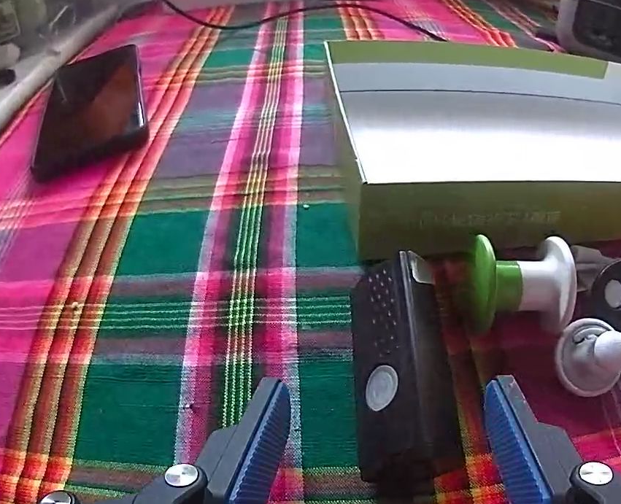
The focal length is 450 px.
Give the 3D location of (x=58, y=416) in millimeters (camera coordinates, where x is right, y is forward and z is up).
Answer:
(-89, 131, -54)

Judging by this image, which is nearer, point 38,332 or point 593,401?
point 593,401

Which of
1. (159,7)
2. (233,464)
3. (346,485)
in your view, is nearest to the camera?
(233,464)

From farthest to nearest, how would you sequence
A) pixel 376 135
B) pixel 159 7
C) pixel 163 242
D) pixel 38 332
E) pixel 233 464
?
1. pixel 159 7
2. pixel 376 135
3. pixel 163 242
4. pixel 38 332
5. pixel 233 464

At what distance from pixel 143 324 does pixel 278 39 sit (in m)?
0.281

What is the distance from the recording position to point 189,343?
14.9 centimetres

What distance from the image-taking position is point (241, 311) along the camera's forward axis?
15.8cm

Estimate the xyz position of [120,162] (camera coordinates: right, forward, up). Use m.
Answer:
(-0.106, 0.230, 0.049)

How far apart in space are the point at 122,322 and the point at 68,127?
157 millimetres

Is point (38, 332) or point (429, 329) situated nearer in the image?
point (429, 329)

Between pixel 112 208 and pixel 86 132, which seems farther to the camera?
pixel 86 132

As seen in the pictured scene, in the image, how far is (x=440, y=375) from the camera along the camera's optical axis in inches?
4.43

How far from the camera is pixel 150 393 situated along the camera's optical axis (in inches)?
5.38

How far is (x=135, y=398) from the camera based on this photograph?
0.444 ft

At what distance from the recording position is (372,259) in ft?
0.565

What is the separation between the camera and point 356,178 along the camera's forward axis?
0.500ft

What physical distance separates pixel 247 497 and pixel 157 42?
396mm

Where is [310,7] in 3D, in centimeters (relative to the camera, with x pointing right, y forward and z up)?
(-0.8, 40.2, 24.2)

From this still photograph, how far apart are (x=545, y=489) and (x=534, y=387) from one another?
0.071m

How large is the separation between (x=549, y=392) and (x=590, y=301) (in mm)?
37

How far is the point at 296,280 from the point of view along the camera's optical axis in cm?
16.6

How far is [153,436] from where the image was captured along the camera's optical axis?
0.414ft

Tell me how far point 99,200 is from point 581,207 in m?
0.219
